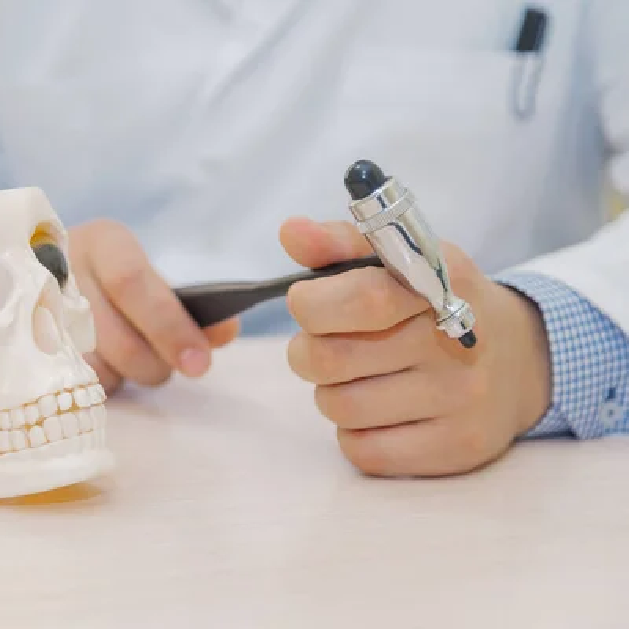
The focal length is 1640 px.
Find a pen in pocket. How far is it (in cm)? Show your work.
Location: (529, 62)
Opposite edges: (521, 117), (535, 10)
Span in pixels = sqrt((535 - 521)^2 + (117 - 10)^2) = 108 px
Real span ≈ 5.8 cm
Distance from the camera = focal length * real span / span in pixels = 1640 * 5.8 / 108 = 88.1 cm
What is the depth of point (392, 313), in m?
0.590
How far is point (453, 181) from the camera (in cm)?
88.7
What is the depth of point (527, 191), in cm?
91.7
